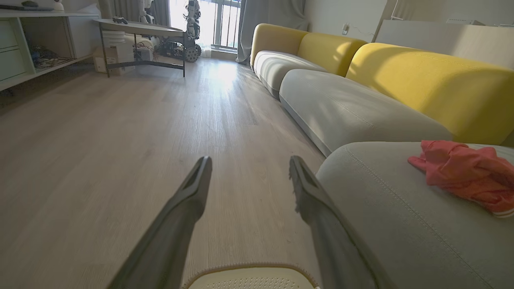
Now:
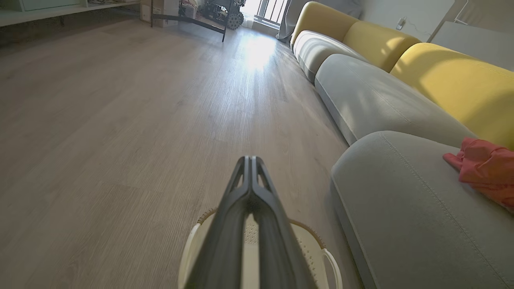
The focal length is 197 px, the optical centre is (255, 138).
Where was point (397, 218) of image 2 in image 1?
[380, 235]
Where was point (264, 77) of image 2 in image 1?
[230, 104]
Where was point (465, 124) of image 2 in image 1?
[423, 112]
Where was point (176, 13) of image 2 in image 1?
[131, 59]
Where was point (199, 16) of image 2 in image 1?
[157, 55]
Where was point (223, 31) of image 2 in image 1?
[182, 67]
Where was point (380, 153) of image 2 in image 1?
[350, 169]
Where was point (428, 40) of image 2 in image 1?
[372, 40]
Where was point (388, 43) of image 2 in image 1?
[338, 49]
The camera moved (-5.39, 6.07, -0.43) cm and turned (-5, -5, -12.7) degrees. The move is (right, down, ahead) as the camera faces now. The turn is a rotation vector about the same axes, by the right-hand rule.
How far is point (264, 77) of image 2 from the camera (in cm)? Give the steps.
Match in image 1: (230, 104)
Lens distortion: small
With the camera's turn undone = (230, 104) rotated by (5, 5, 12.7) degrees = (257, 83)
Parallax in x = 257 - 264 = -7 px, too small to triangulate
Estimated depth ~ 164.2 cm
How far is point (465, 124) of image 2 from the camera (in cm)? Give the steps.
Match in image 1: (423, 112)
Lens distortion: too large to triangulate
Estimated depth ~ 99.8 cm
